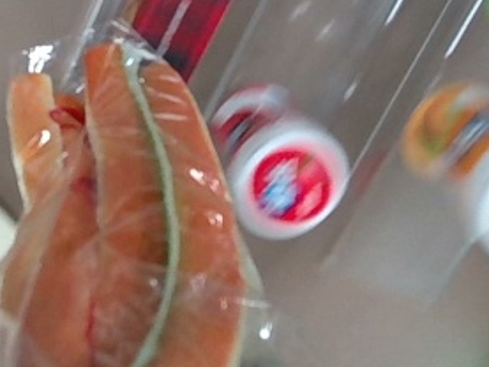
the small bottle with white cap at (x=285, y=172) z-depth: 33 cm.
